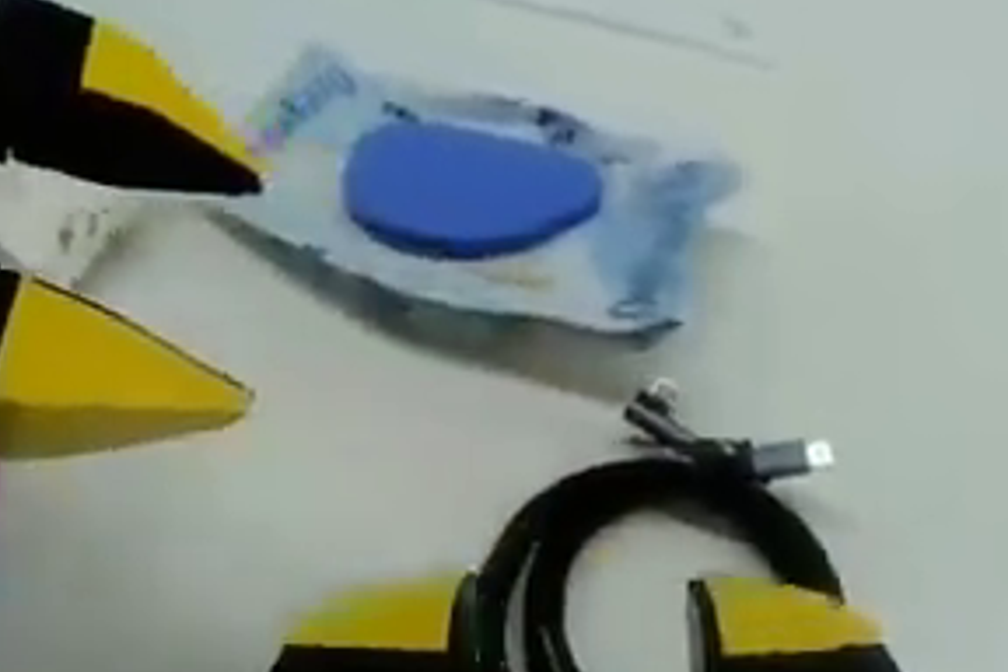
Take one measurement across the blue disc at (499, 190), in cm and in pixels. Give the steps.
True size ≈ 10.2 cm
Edges: (344, 190), (600, 190)
Size in pixels = 600 - 344 = 256 px
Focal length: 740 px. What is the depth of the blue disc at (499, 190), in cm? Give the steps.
Depth = focal length * true size / size in pixels = 740 * 10.2 / 256 = 29.5 cm
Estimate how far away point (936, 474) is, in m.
0.222
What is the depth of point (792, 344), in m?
0.261
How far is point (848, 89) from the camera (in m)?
0.405
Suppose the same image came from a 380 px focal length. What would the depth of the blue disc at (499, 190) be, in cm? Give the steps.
Depth = focal length * true size / size in pixels = 380 * 10.2 / 256 = 15.1 cm
